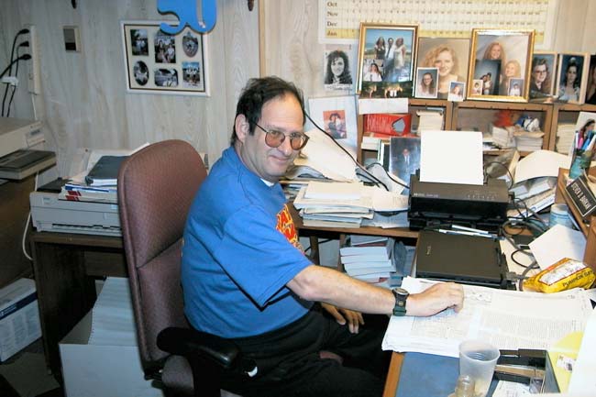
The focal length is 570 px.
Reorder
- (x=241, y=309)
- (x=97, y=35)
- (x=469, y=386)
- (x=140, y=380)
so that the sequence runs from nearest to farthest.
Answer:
1. (x=469, y=386)
2. (x=241, y=309)
3. (x=140, y=380)
4. (x=97, y=35)

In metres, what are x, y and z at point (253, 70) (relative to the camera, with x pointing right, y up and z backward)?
(-0.19, 0.56, -2.46)

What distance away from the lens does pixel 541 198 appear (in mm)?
2021

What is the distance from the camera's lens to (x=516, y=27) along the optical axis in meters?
2.27

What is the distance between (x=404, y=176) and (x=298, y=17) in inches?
32.1

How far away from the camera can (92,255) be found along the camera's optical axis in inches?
105

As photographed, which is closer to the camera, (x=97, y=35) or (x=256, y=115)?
(x=256, y=115)

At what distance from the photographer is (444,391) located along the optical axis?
44.3 inches

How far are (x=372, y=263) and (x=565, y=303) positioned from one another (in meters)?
0.83

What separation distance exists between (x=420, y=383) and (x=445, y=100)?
144 centimetres

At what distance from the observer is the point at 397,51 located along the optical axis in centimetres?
231

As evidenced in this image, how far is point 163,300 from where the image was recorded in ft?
4.91

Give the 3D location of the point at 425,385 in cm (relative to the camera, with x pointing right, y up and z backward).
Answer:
(26, -37, -114)

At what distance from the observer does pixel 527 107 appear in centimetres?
221

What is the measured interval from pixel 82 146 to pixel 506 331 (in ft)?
7.01

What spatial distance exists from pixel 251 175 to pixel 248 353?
1.53 feet

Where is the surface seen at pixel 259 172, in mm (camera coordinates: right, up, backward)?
(-105, 69, -1538)

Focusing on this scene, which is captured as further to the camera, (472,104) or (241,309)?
(472,104)

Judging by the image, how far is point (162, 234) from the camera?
1502 mm

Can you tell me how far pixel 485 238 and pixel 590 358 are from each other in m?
0.86

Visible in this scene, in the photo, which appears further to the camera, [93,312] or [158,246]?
[93,312]

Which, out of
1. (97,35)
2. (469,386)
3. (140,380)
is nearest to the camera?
(469,386)

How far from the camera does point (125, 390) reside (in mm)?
2146
